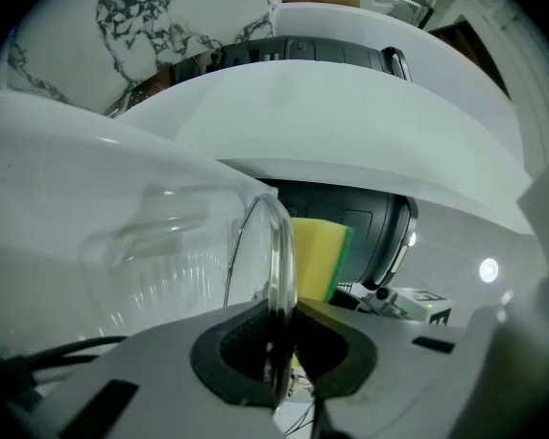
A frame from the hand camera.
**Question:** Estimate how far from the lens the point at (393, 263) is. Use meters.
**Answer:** 0.475 m.

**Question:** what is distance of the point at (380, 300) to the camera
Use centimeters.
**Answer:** 14.1 cm.

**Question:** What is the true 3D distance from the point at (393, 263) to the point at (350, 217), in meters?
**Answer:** 0.277 m.

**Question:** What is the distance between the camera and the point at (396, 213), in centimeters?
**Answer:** 47.5 cm.

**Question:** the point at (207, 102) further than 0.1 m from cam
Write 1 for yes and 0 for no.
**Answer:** 1

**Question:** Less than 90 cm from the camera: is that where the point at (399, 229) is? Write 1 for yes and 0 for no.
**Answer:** 1

